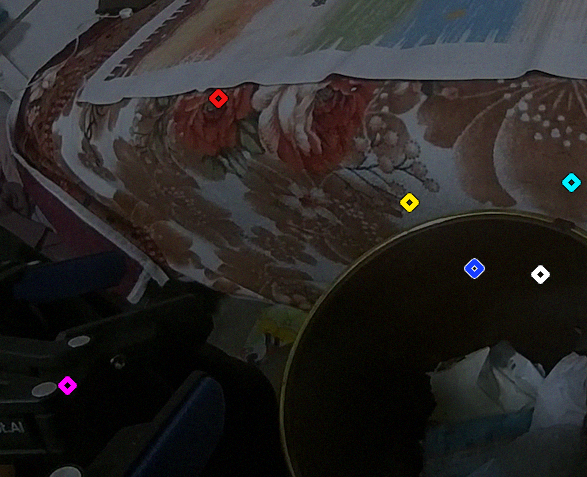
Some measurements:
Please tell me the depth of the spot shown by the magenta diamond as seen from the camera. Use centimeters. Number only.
11.9
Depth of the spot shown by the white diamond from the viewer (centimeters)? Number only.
33.8
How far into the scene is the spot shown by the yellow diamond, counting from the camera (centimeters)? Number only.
37.6
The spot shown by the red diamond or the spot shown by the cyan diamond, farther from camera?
spot shown by the red diamond
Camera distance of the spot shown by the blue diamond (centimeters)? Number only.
36.6
